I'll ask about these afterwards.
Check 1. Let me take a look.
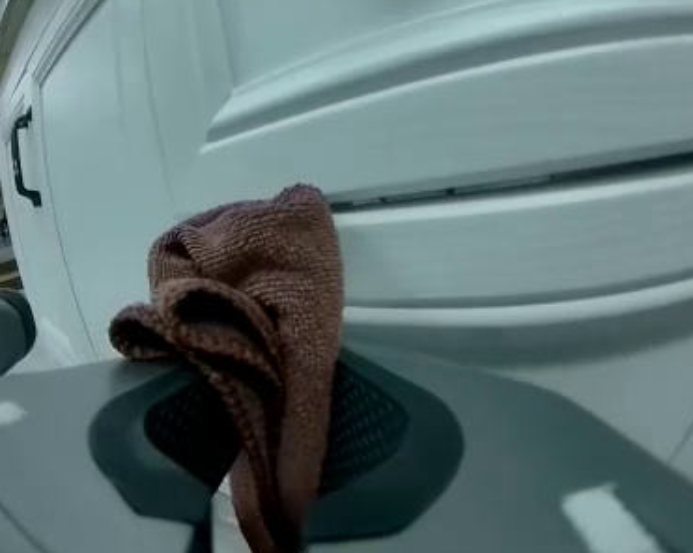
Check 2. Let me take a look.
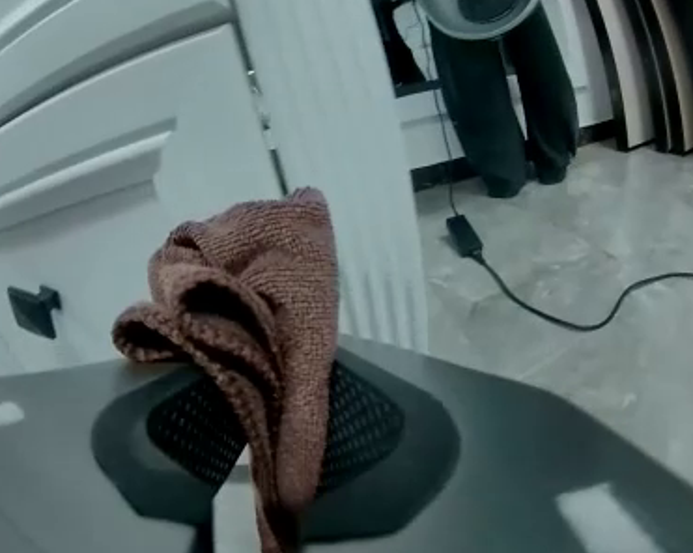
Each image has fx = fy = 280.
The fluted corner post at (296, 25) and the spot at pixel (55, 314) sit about 7.8 inches from each other.
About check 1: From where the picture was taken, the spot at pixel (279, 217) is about 3.2 inches away.
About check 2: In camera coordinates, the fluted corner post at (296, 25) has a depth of 2.7 inches.
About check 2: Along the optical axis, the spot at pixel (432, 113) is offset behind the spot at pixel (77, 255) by 35.4 inches.
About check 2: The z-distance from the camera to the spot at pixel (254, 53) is 2.8 inches.
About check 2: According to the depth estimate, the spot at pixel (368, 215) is 4.4 inches from the camera.
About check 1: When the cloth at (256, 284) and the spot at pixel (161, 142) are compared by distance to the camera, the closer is the cloth at (256, 284).
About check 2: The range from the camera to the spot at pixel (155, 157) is 3.3 inches.
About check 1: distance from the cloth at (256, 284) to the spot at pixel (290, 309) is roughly 0.5 inches
